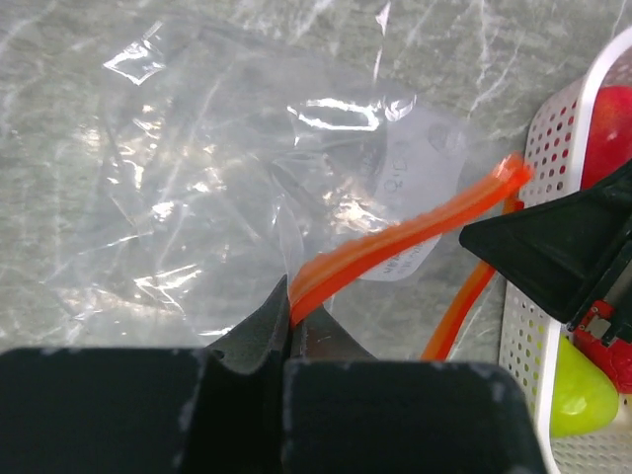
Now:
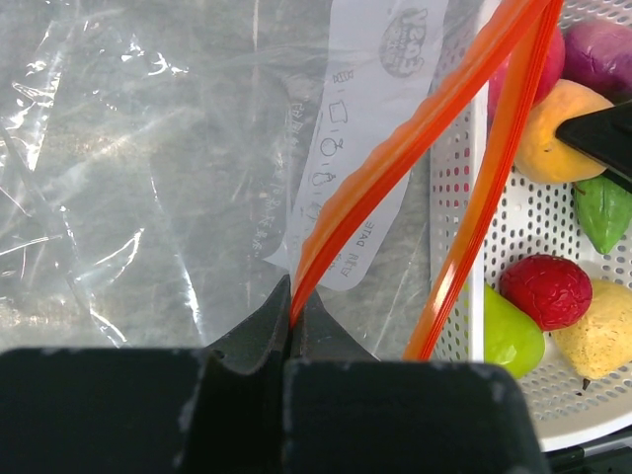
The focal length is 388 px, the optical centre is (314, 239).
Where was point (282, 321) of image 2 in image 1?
on the gripper
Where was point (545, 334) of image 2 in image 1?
[621, 397]
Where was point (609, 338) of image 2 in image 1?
out of view
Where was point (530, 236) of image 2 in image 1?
hidden
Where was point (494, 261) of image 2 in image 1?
hidden
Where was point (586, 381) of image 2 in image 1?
out of view
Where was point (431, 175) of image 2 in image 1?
hidden
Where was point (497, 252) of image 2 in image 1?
hidden
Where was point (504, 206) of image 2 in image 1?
hidden
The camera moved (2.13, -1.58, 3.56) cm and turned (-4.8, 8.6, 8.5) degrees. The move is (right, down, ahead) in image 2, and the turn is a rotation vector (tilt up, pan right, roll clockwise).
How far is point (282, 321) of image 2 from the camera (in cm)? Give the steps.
Match in image 1: it moves with the camera, so can't triangulate
Depth by eye ≈ 9.8 cm
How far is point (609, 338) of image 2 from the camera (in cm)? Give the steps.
Match in image 1: out of view, so can't triangulate
Depth by eye ≈ 32.6 cm
